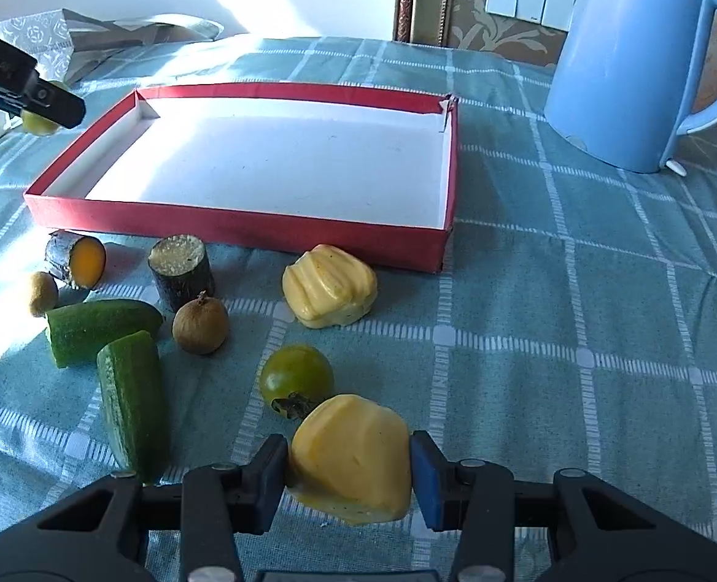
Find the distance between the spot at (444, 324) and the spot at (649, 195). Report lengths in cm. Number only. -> 28.1
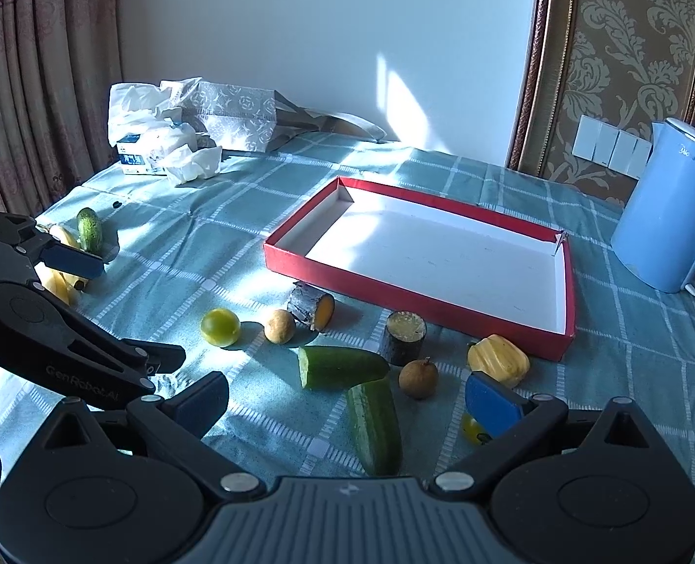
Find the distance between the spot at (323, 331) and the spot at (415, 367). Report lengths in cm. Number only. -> 9.5
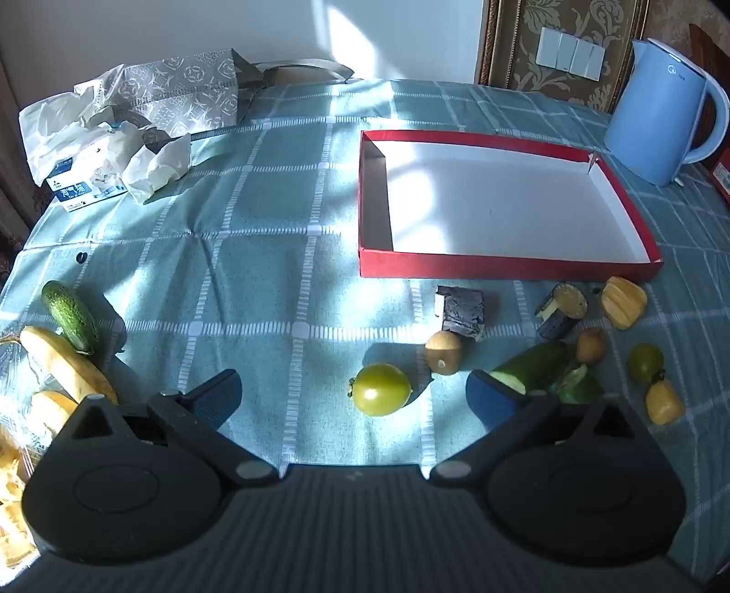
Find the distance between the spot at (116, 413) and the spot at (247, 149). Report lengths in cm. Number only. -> 39.4
